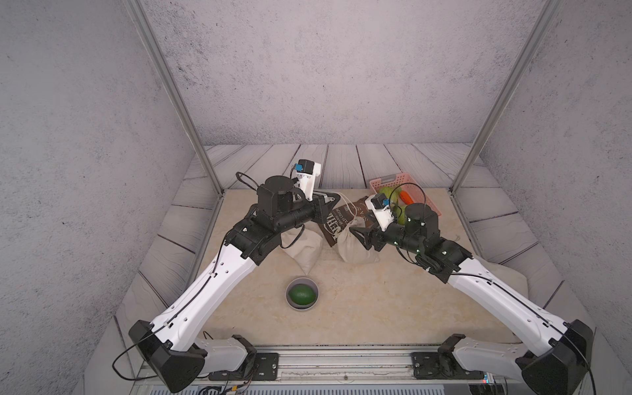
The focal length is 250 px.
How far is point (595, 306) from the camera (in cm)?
62.6
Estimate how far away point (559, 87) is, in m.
0.71
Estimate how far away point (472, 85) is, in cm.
89.7
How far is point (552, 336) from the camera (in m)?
0.40
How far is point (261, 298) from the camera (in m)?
0.89
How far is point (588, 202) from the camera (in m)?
0.64
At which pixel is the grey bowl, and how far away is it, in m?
(303, 293), 0.827 m
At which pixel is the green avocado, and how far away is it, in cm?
(303, 294), 82.7 cm
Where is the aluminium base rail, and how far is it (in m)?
(354, 364), 0.758 m
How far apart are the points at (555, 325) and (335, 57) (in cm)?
88.1
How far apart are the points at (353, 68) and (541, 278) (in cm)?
92.0
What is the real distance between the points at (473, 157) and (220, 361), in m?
1.18
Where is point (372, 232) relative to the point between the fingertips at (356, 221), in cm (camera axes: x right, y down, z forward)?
2.7, 2.3, -9.6
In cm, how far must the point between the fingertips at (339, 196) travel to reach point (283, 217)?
17.9
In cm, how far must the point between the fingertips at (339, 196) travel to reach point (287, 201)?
19.0
